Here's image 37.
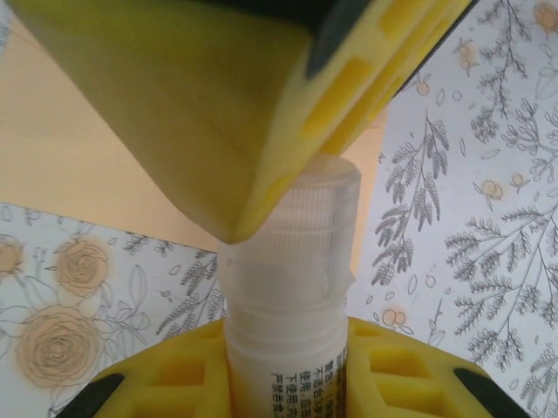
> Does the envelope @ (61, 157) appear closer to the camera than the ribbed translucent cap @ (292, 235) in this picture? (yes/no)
No
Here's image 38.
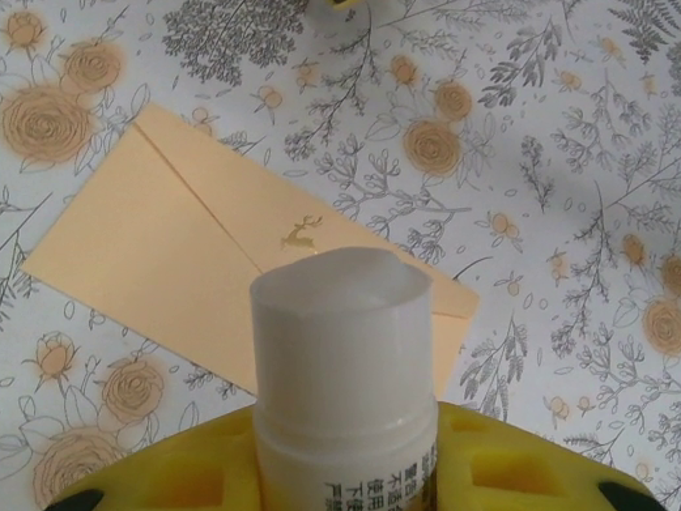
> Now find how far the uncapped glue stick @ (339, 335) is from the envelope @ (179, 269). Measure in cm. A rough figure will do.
I get 22 centimetres.
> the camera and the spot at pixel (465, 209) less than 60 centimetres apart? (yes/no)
Yes
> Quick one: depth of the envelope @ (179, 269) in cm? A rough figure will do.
Around 26 centimetres.
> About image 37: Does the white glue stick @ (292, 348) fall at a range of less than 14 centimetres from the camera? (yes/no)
Yes
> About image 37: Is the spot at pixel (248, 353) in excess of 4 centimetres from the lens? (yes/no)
Yes
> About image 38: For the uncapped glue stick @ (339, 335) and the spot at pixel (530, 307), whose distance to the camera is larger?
The spot at pixel (530, 307) sits farther back.
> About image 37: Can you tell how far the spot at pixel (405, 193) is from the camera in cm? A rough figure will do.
Roughly 20 centimetres from the viewpoint.
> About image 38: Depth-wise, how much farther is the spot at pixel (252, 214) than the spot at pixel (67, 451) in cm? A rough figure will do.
5 centimetres farther.
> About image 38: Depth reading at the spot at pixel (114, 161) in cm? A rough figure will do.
It's roughly 26 centimetres from the lens.
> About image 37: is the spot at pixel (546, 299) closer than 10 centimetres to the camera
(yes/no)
No
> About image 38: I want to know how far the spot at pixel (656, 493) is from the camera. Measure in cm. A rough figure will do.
Roughly 31 centimetres.
